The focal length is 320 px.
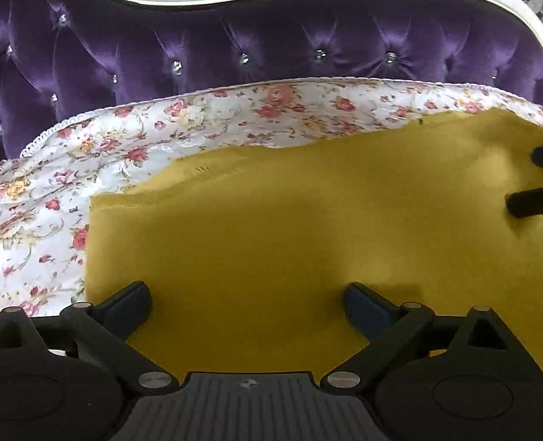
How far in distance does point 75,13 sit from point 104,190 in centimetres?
29.8

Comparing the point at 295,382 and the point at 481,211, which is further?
the point at 481,211

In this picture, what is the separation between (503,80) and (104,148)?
0.55 meters

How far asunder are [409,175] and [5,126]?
1.706 ft

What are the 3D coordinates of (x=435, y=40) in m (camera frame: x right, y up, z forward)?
(0.224, 0.236, 0.336)

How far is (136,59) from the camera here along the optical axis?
1.178ft

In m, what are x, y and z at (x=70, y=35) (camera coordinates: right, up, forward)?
(-0.270, 0.254, 0.316)

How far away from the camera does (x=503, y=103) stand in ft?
1.08

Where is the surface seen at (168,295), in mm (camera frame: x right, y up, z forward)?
(-47, -35, 140)

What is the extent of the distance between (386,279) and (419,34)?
356 mm

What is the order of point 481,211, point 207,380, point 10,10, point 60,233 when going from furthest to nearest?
point 10,10 → point 60,233 → point 481,211 → point 207,380

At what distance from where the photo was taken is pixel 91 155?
11.27 inches

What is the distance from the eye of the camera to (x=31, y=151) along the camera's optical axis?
1.165 feet

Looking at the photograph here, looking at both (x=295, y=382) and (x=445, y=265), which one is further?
(x=445, y=265)

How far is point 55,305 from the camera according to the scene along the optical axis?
154mm

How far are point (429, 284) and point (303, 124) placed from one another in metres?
0.20

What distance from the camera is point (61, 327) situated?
0.257 ft

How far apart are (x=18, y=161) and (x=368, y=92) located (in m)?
0.47

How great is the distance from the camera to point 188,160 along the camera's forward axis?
0.803 feet

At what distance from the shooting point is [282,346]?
0.407 feet

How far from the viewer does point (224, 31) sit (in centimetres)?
35.3

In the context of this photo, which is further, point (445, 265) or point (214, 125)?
point (214, 125)

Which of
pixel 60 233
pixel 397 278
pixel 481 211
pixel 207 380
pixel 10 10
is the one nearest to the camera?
pixel 207 380
